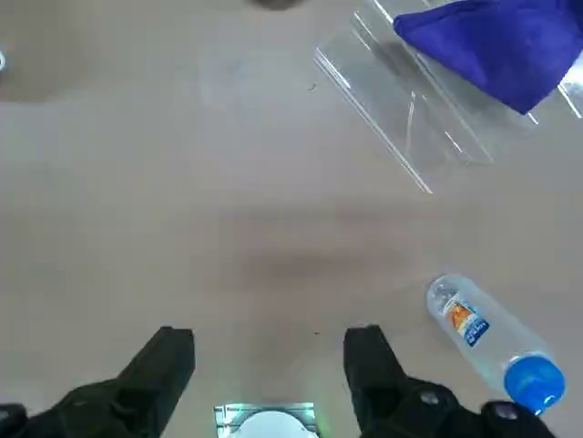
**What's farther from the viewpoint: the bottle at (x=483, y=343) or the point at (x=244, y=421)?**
The point at (x=244, y=421)

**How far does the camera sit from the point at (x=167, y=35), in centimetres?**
Approx. 53.7 cm

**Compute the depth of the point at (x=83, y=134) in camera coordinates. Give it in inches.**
Approx. 22.5 in

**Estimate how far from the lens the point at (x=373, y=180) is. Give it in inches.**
Approx. 23.1 in

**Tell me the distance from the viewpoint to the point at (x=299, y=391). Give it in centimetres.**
Approx. 68.1 cm

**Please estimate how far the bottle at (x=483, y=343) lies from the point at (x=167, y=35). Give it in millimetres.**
Approx. 634 mm

